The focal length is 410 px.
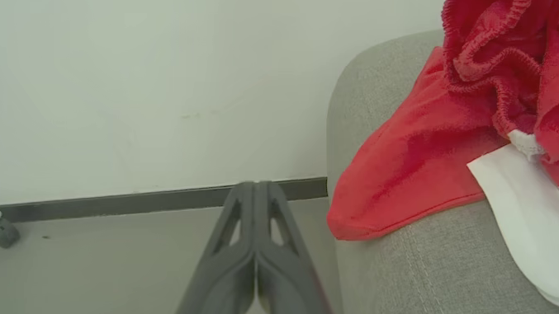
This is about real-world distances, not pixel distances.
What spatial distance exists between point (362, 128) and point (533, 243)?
0.660 feet

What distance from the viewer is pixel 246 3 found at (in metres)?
0.58

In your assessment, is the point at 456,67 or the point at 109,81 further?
the point at 109,81

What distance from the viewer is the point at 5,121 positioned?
709 millimetres

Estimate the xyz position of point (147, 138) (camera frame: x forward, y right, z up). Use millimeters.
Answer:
(723, -234, 34)

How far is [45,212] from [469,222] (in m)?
0.84

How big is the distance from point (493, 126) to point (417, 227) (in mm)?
91

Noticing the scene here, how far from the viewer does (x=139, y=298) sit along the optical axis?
2.139 ft

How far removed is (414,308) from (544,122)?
5.25 inches

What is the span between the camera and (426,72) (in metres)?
0.34

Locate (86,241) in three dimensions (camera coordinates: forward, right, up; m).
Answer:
(0.776, -0.376, -0.165)

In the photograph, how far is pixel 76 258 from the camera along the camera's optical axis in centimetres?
74.6

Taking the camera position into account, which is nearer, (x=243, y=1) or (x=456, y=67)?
(x=456, y=67)

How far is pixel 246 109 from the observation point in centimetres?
68.1

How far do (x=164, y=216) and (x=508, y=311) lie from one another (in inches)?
27.15

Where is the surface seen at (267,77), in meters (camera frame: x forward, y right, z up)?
(0.646, -0.018, 0.124)

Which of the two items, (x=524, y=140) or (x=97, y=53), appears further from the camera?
(x=97, y=53)

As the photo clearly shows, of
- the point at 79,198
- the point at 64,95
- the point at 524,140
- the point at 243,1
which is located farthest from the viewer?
the point at 79,198

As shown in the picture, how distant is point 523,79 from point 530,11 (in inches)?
1.58

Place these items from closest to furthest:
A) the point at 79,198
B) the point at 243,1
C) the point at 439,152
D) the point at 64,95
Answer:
the point at 439,152 → the point at 243,1 → the point at 64,95 → the point at 79,198

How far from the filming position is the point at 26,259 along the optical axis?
2.493 ft

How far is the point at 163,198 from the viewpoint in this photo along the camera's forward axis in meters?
0.80

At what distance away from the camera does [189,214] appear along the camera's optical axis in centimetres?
80.0
